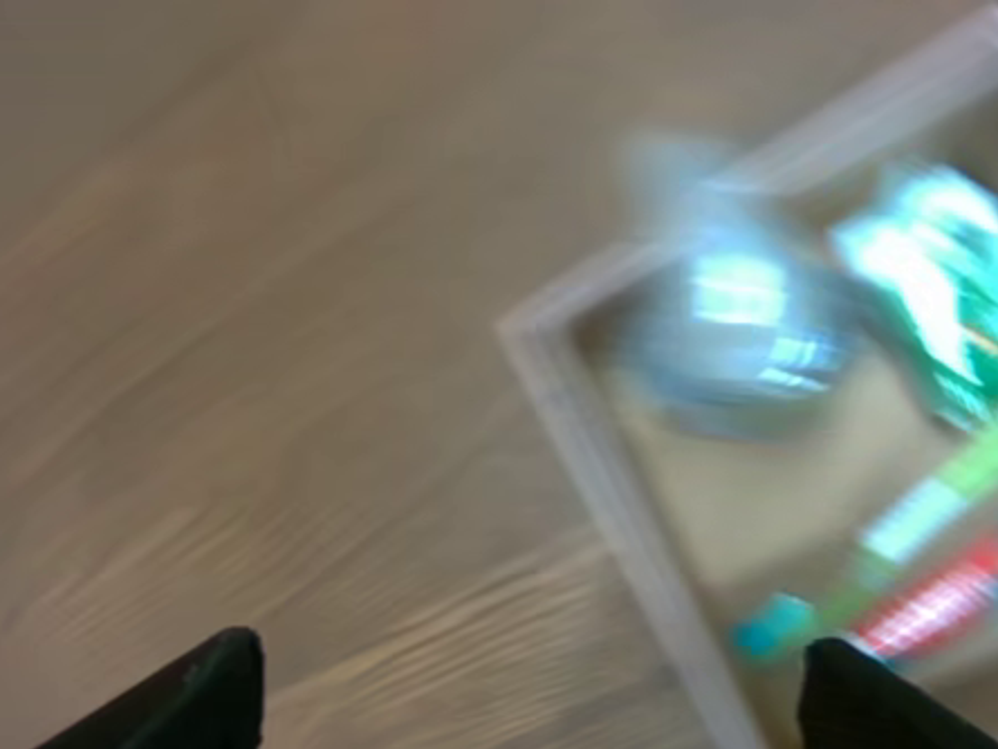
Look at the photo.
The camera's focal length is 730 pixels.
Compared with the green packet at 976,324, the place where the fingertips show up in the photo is lower.
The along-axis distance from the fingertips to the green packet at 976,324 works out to 19.7 centimetres.
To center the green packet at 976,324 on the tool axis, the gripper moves 17.1 centimetres right and 2.3 centimetres down.
